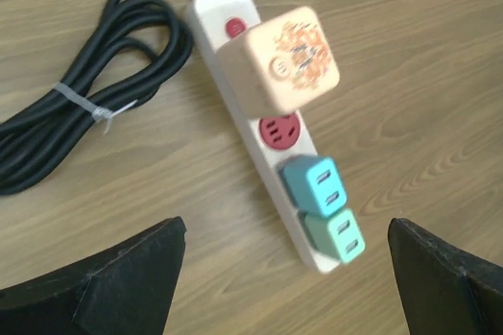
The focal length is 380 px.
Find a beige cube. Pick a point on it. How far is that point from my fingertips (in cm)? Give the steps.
Where the fingertips would meet: pixel (286, 225), depth ≈ 14.9 cm
Beige cube: pixel (277, 64), depth ≈ 23.0 cm
Forward = object depth − fingertip depth = 23.0 − 14.9 = 8.1 cm
Right of the fingertips ≈ -0.9 cm
Down from the fingertips ≈ -9.0 cm
Total distance = √(forward² + right² + down²) = √(8.1² + (-0.9)² + (-9.0)²) = 12.1 cm
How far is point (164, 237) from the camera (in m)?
0.129
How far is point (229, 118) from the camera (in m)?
0.314
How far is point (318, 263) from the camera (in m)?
0.337
